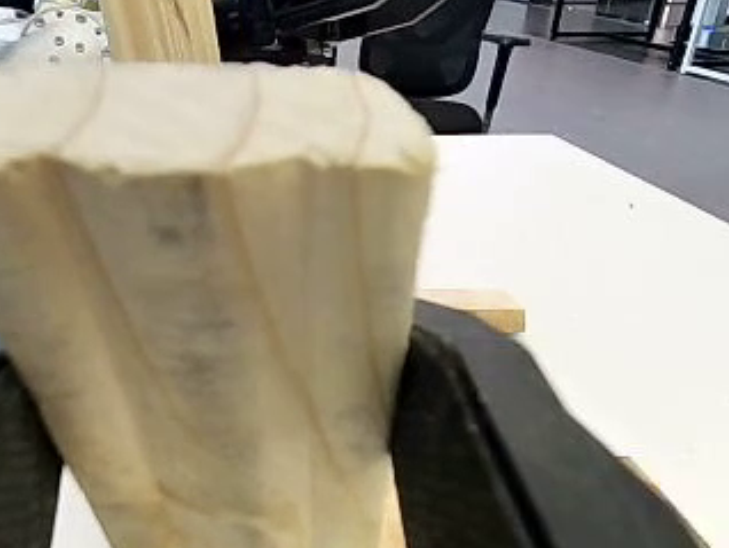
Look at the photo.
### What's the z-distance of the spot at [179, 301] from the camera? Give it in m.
0.066 meters

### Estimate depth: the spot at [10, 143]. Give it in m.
0.058 meters

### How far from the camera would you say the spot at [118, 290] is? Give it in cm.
6.5 centimeters

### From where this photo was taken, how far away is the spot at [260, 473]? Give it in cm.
8.3 centimeters

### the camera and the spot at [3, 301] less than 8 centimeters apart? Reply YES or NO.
YES

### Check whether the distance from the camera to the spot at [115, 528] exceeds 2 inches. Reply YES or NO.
YES

